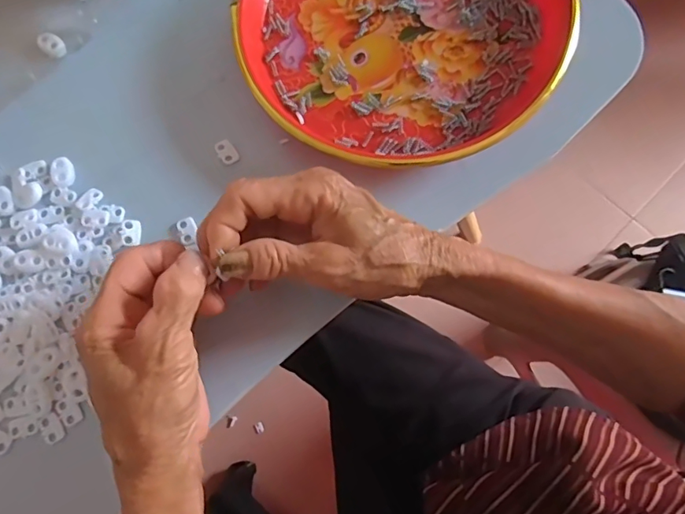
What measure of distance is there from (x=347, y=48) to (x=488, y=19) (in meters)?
0.099

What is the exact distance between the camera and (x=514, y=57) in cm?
34.2

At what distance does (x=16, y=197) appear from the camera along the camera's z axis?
1.091 feet

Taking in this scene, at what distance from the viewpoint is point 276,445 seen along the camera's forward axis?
98.1 cm

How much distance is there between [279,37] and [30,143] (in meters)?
0.194

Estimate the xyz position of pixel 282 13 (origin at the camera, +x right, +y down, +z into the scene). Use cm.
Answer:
(-4.4, -17.5, 35.8)

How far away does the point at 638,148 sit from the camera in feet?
4.439

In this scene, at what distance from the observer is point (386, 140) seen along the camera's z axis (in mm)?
332

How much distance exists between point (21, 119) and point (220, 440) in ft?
2.539

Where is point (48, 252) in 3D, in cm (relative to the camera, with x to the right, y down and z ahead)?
(-19.3, -0.3, 31.6)

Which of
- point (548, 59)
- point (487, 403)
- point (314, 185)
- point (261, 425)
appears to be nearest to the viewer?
point (314, 185)

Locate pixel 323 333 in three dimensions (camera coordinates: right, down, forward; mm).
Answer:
(-19, 74, 475)

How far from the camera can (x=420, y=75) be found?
0.343 m

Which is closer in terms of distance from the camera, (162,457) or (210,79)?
(162,457)

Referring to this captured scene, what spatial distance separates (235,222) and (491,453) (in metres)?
0.305

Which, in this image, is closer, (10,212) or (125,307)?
(125,307)

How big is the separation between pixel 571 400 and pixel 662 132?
119.0 cm

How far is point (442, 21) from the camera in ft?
1.153

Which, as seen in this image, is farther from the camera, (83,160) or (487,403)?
(487,403)

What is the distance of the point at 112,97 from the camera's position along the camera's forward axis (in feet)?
1.176

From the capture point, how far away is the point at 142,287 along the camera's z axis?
0.254 meters

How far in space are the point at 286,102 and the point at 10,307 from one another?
0.741ft

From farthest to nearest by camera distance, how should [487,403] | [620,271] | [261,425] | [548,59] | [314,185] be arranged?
1. [261,425]
2. [620,271]
3. [487,403]
4. [548,59]
5. [314,185]
